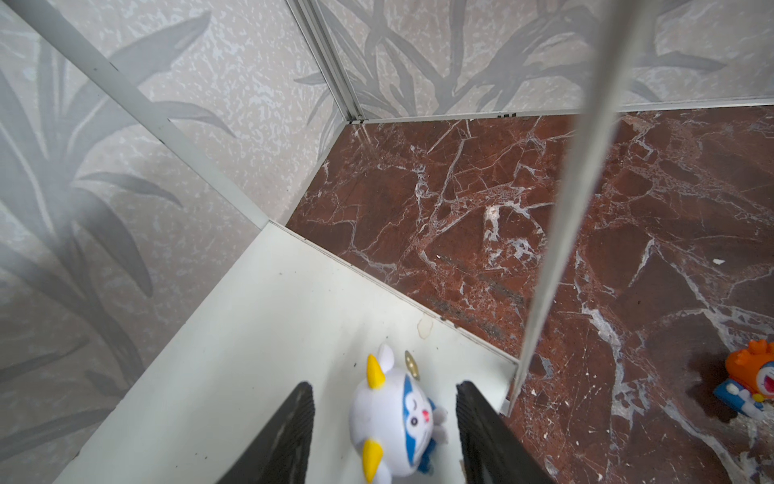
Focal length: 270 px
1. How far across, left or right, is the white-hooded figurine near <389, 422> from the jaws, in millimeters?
2 millimetres right
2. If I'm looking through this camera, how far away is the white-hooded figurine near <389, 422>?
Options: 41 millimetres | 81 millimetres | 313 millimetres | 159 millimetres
81 millimetres
